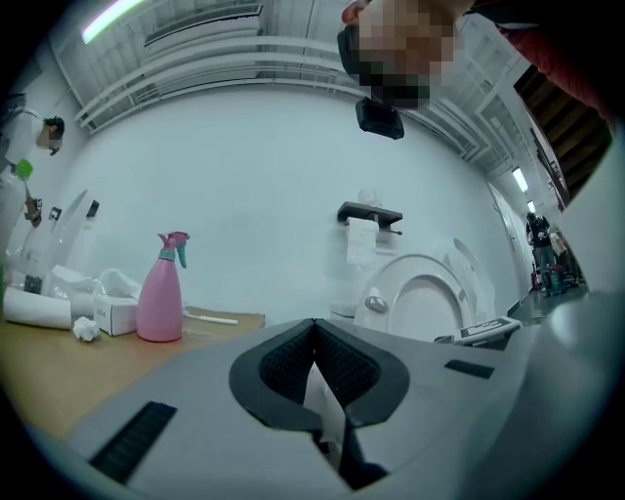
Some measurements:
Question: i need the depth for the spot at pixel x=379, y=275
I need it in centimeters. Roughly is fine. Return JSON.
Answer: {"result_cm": 28}

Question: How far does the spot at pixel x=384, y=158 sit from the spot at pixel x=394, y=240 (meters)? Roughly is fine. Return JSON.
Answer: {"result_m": 0.68}

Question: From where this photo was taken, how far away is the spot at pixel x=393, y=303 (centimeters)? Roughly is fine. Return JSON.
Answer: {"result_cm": 26}

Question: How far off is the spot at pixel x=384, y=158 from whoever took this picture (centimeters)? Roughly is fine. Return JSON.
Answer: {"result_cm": 93}

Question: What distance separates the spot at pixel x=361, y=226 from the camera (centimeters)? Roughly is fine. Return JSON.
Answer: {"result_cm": 55}

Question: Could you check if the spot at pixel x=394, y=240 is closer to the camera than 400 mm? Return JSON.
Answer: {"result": false}

